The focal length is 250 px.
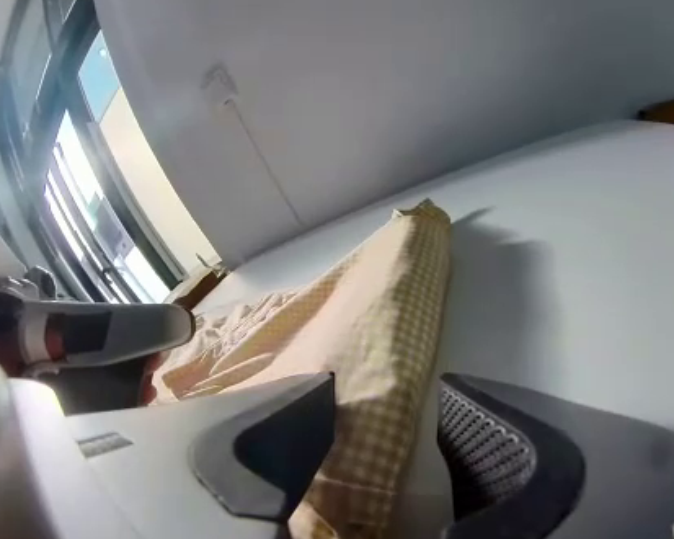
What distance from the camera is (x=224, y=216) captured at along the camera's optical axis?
2.800 ft

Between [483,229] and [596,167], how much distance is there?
0.192 meters

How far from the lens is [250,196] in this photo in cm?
78.7

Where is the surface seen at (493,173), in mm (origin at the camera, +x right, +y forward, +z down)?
(271, 356, -170)

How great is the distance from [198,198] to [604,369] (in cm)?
103.7

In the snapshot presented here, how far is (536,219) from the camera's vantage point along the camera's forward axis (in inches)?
7.83

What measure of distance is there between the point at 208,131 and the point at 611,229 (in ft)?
3.144

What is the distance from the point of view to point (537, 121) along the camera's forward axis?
420 mm

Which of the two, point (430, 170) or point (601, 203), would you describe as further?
point (430, 170)

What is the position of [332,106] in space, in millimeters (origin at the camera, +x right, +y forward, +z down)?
(-27, 569, -417)

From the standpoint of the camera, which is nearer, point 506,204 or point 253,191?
point 506,204

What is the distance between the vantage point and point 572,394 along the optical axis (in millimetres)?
78

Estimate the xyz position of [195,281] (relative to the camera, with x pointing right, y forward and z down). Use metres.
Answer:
(-0.508, 0.855, 0.047)

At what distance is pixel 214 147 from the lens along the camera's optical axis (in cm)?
73.0

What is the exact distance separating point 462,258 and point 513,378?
138mm

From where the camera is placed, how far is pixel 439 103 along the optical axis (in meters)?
0.484

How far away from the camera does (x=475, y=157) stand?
20.51 inches

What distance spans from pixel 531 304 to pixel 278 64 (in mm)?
767

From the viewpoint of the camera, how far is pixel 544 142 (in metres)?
0.353

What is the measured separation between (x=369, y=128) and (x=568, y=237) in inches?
21.63

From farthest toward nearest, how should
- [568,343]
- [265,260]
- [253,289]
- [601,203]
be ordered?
1. [265,260]
2. [253,289]
3. [601,203]
4. [568,343]

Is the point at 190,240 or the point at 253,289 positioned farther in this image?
the point at 190,240

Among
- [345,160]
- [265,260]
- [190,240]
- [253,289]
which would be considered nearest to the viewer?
[253,289]
